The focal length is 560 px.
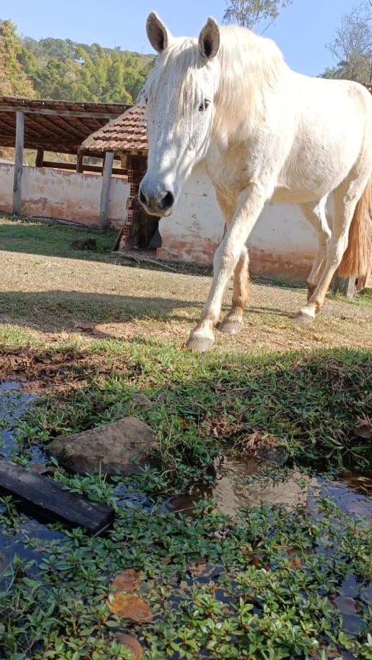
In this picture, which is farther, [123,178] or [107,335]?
[123,178]

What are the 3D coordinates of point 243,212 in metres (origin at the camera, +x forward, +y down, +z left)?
(4.64, -0.97, -0.48)

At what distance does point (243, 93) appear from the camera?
14.2 ft

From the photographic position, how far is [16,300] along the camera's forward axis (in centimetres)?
570

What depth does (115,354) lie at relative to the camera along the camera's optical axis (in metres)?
4.13

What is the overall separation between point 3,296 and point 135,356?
2.37 m

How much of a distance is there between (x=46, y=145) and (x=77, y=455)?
21.4 m

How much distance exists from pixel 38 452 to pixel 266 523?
4.07 feet

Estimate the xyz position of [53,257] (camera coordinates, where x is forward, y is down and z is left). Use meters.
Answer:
(10.16, -1.31, 2.39)

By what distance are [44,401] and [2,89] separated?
3464 centimetres

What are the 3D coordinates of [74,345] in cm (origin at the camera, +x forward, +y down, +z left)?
(423, 12, 84)

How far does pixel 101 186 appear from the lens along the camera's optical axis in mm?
16115

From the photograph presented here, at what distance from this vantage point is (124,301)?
6.23 metres

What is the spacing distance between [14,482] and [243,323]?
3.48m

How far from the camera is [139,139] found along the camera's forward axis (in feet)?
40.3

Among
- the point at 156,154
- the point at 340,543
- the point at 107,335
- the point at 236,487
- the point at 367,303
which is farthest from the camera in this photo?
the point at 367,303

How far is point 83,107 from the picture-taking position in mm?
15247

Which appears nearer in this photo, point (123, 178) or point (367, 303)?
point (367, 303)

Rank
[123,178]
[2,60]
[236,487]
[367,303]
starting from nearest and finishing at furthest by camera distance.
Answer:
[236,487] → [367,303] → [123,178] → [2,60]

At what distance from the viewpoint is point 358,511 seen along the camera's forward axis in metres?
2.63

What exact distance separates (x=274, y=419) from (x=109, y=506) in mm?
1288

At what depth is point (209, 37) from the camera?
12.4ft

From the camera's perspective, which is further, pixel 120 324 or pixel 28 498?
pixel 120 324
